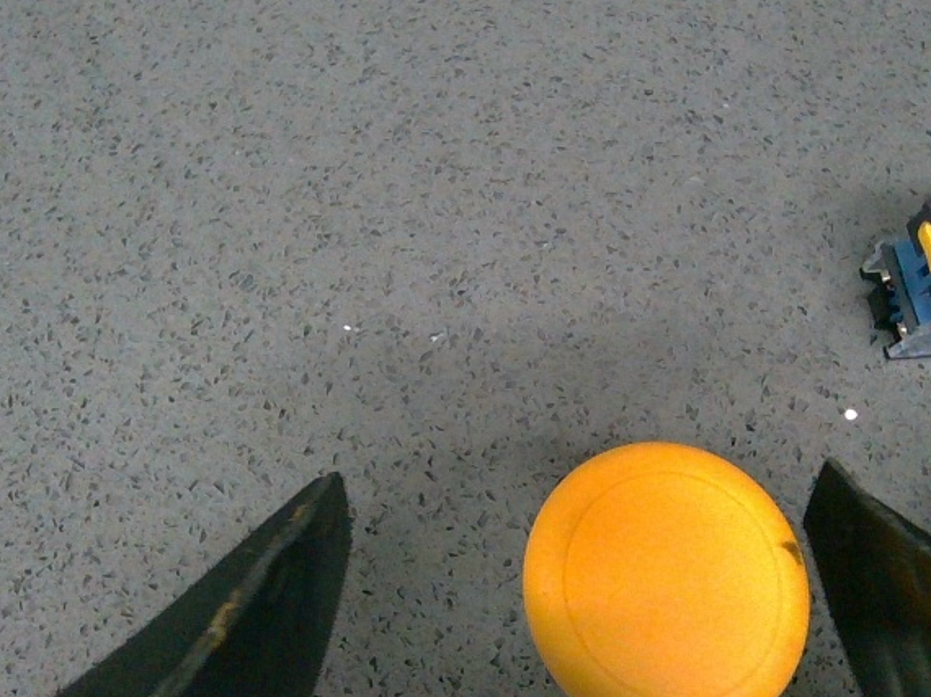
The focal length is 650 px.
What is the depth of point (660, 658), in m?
0.080
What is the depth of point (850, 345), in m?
0.178
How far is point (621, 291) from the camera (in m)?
0.186
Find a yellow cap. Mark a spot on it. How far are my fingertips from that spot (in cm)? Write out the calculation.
Where the fingertips would meet: pixel (575, 470), depth ≈ 10.2 cm
Yellow cap: pixel (667, 599), depth ≈ 8.2 cm
Forward = object depth − fingertip depth = 8.2 − 10.2 = -2.0 cm
Right of the fingertips ≈ 1.0 cm
Down from the fingertips ≈ 1.3 cm
Straight-line distance = √(forward² + right² + down²) = √((-2.0)² + 1.0² + 1.3²) = 2.6 cm
